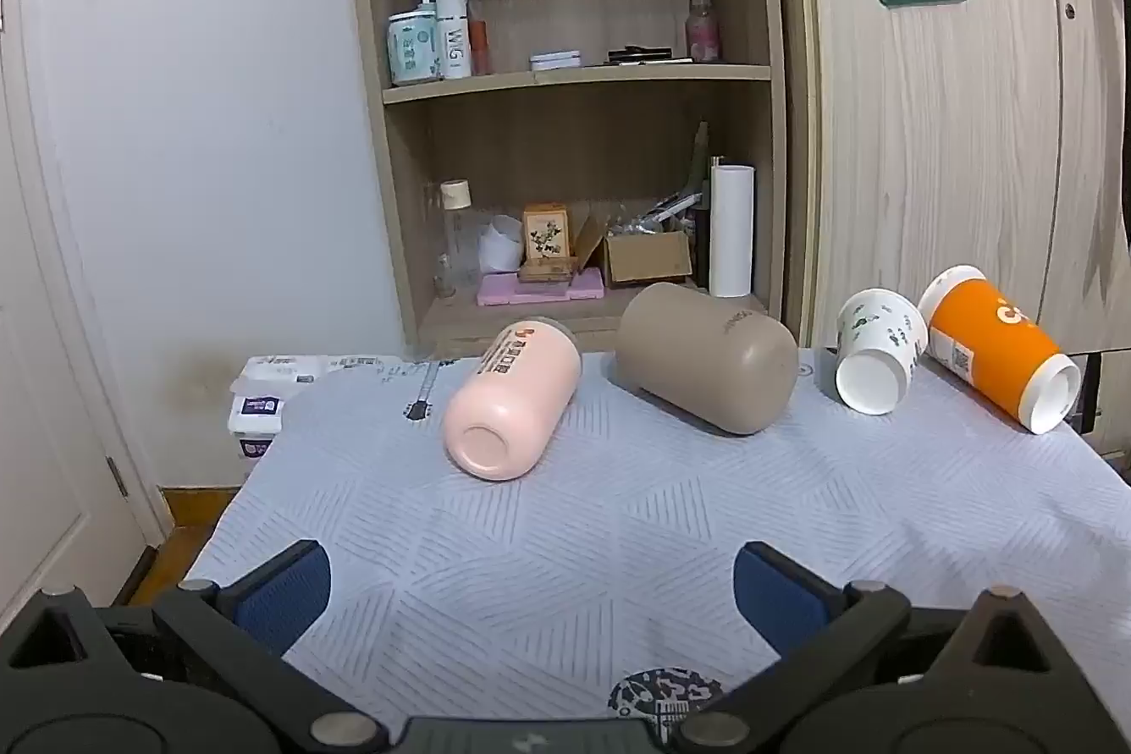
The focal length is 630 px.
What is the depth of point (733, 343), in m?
0.350
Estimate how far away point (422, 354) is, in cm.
81.3
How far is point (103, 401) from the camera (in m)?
1.201
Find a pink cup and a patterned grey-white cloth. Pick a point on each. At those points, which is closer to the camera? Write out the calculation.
Pink cup: at (500, 416), depth ~ 33.5 cm
Patterned grey-white cloth: at (528, 596), depth ~ 28.1 cm
Compare the depths: 28.1 < 33.5
Closer to the camera: patterned grey-white cloth
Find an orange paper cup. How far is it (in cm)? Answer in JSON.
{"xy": [984, 340], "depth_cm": 36.6}
